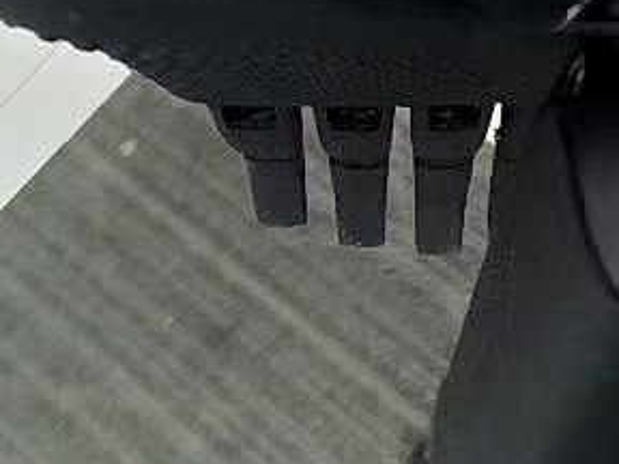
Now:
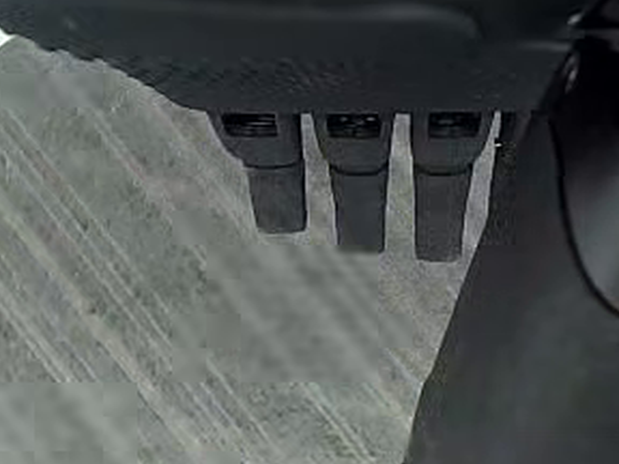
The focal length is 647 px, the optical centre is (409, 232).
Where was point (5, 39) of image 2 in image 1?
out of view
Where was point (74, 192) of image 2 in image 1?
[2, 413]
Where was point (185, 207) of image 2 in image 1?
[104, 406]
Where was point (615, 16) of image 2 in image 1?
on the gripper
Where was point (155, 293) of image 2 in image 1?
out of view
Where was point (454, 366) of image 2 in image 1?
on the gripper
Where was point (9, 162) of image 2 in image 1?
out of view
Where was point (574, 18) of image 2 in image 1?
on the gripper
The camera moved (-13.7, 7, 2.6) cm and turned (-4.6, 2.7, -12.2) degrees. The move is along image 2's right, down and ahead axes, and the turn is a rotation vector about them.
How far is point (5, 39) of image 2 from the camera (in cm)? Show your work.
In image 1: out of view, so can't triangulate
Estimated depth ≈ 57.6 cm
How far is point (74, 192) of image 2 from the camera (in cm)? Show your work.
In image 1: (2, 413)
Lens distortion: small
With the camera's turn undone = (2, 413) rotated by (4.6, -2.7, 12.2) degrees = (-60, 269)
Disparity in x = -60 − 74 = -134 px
Pixels from centre = -60 − 409 = -469 px
Depth = (focal length × move right − pixels from centre × move ahead) / disparity = (647 × (-13.7) − (-469) × 2.6) / (-134) = (-8863.9 − (-1219.4)) / (-134) = -7644.5 / (-134) = 57.0 cm
